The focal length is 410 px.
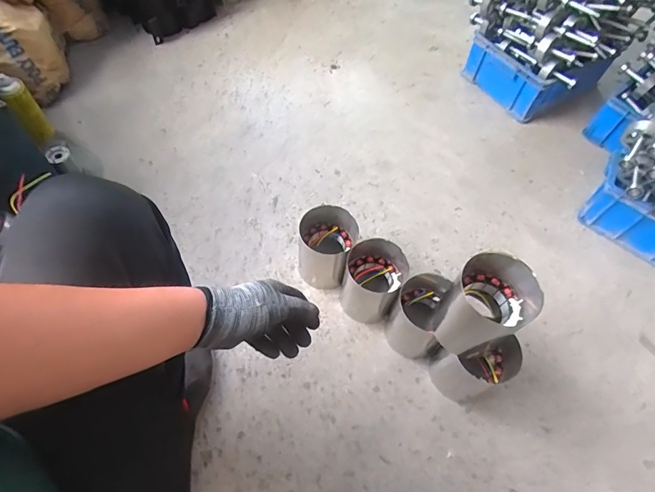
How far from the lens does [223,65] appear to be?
49.63 inches

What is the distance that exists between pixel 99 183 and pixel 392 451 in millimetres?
665

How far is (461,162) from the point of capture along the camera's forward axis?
1.142 meters

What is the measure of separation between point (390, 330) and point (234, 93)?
0.841 meters

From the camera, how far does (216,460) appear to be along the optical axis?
28.73 inches

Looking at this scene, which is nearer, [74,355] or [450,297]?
[74,355]

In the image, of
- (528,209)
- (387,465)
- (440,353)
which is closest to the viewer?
(387,465)

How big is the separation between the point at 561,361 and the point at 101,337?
0.891m

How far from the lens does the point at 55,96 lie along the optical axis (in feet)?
3.701

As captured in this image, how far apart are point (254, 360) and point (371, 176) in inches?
21.80

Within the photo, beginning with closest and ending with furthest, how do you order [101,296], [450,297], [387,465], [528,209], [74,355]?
[74,355], [101,296], [450,297], [387,465], [528,209]

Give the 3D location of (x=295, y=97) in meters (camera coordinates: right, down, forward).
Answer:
(-0.095, -0.443, 1.218)

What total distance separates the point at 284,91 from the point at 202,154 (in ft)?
1.049

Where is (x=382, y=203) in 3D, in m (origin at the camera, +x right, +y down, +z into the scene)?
(0.140, -0.109, 1.049)

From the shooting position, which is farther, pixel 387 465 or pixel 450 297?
pixel 387 465

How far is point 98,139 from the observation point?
3.505 feet

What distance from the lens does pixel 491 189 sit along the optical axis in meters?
1.089

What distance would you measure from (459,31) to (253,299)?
140.8 centimetres

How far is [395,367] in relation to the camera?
0.839 metres

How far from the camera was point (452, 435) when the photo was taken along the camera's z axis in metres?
0.769

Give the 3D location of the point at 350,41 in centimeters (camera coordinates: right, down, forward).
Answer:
(7.6, -68.7, 137.0)

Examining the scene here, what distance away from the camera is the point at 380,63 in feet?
4.453
